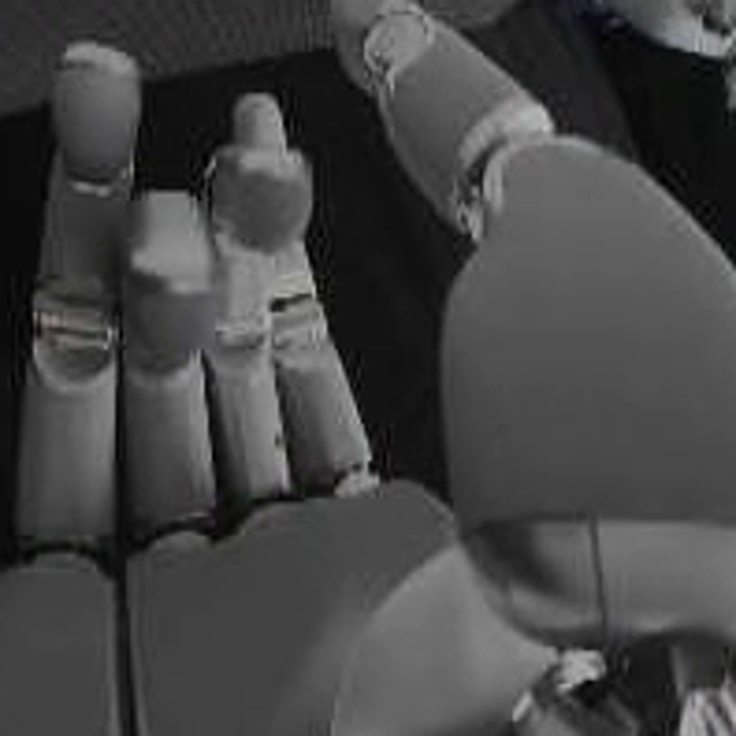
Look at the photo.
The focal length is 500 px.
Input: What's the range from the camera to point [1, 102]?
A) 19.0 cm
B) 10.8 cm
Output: A)
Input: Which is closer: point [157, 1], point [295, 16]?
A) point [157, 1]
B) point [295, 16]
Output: A)
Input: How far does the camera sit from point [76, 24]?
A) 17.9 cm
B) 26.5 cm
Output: A)
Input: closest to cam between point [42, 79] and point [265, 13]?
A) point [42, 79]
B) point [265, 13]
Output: A)
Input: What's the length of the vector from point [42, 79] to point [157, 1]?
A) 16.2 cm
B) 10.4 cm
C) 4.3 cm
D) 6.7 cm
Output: D)
